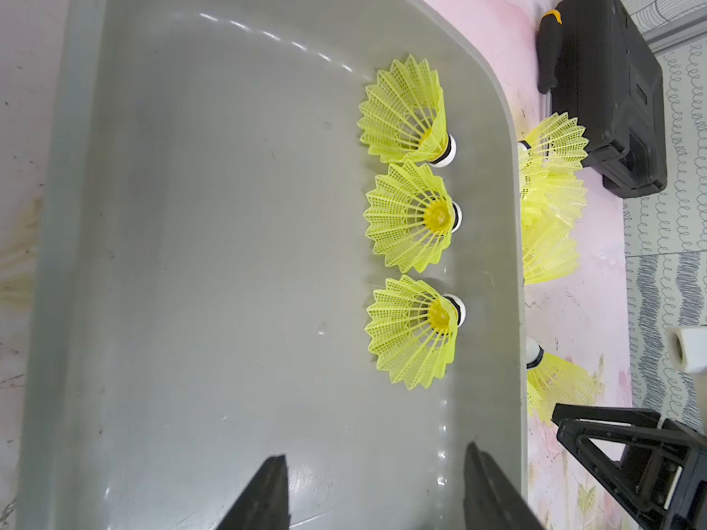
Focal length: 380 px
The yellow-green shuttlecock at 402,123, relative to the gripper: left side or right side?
right

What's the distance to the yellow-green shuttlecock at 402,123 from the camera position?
approx. 25.5 centimeters

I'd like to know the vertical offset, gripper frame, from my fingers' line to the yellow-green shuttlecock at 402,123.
up 5.2 centimeters

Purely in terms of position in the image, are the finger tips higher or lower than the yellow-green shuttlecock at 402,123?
lower

